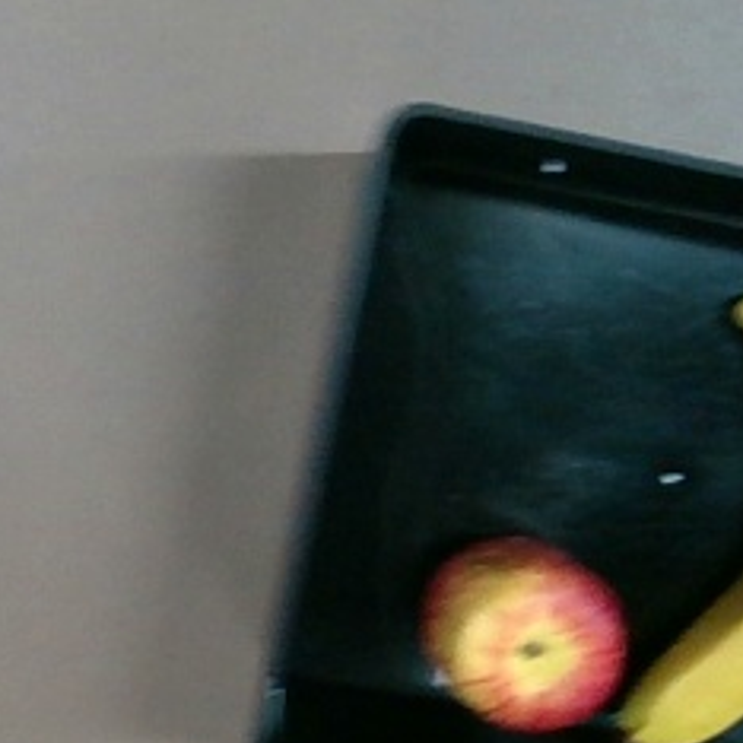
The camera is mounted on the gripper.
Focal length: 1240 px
[request] Suppose a fan blew on the apple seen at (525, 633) from the side that faces away from the centre of the picture. Which way would it get pushed, right or left? Format: JSON
[reply] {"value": "left"}
[request] If x were measured leftward from the right edge, which of the apple and the image centre would have the higher x, the centre or the object? Format: JSON
[reply] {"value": "the centre"}
[request] Sharing only one half of the picture, left or right, which half would mostly leave out the tray seen at (547, 379)? Format: JSON
[reply] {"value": "left"}
